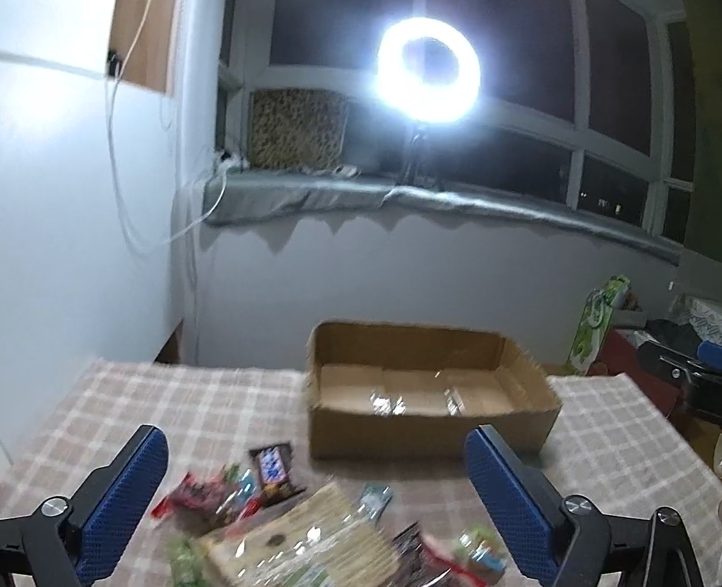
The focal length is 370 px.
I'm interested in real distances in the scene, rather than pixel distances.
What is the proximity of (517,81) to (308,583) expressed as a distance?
6.104ft

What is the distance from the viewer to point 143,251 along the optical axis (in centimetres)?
57.4

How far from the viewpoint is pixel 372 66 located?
132.6 cm

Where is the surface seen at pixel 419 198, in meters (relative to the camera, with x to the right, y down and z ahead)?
(0.129, -0.208, 0.788)

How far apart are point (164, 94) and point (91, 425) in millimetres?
658

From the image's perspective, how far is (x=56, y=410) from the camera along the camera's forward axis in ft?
0.96

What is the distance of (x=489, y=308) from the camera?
0.91m

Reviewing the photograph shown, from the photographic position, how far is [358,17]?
1.24 meters

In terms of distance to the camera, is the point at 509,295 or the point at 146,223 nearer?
the point at 146,223

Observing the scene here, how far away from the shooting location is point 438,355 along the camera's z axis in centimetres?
46.4

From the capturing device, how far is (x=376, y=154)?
52.89 inches

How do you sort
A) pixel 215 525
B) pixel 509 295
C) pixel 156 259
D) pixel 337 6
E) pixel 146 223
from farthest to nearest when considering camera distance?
pixel 337 6, pixel 509 295, pixel 156 259, pixel 146 223, pixel 215 525

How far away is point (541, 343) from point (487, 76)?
3.881ft

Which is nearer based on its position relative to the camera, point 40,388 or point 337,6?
point 40,388

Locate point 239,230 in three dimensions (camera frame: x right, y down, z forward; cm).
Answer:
(-26.1, -14.1, 76.7)

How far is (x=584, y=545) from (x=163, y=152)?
30.78 inches

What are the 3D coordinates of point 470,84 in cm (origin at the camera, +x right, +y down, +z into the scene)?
(29.1, -53.1, 80.7)

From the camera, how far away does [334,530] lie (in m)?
0.20

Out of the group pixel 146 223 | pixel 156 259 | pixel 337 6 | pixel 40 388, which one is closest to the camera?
pixel 40 388

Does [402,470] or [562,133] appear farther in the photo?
[562,133]

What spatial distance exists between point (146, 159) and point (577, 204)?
1832 millimetres

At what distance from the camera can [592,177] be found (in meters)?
1.59

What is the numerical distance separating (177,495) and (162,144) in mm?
640
